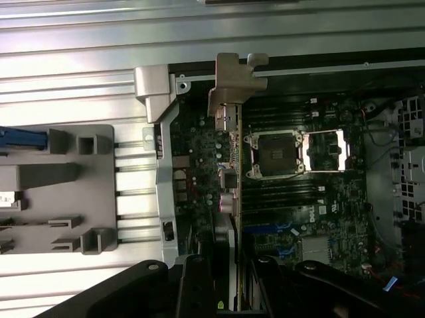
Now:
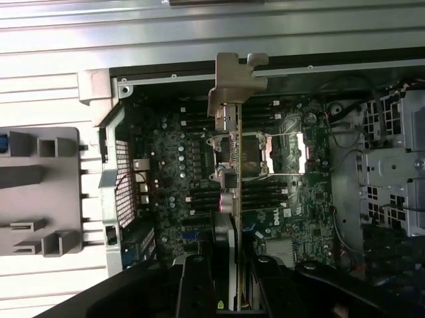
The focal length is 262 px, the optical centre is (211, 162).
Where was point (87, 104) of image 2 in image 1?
[143, 100]
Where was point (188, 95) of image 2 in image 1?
hidden
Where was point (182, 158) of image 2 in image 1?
[219, 156]
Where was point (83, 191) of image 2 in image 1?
[118, 189]
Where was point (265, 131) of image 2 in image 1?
[301, 129]
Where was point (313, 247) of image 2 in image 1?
[348, 244]
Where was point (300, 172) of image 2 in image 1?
[339, 169]
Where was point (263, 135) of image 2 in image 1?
[300, 133]
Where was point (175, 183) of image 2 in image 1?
[212, 180]
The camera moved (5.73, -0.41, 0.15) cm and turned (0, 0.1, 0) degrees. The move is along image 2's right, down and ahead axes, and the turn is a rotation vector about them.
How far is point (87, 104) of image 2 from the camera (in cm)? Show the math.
In image 1: (143, 100)
Lens distortion: small
Corrected for the turn = (143, 100) rotated by (0, -0.1, 0) degrees = (143, 100)
Disparity in x = 143 - 87 = 56 px
Pixels from centre = 143 - 211 = -68 px
Depth = (focal length * move right - pixels from centre * move ahead) / disparity = (262 * 5.73 - (-68) * 0.15) / 56 = (1501.26 - (-10.2)) / 56 = 1511.46 / 56 = 27.0 cm
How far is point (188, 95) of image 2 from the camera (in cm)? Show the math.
In image 1: hidden, so can't triangulate
Depth by eye ~ 37.3 cm
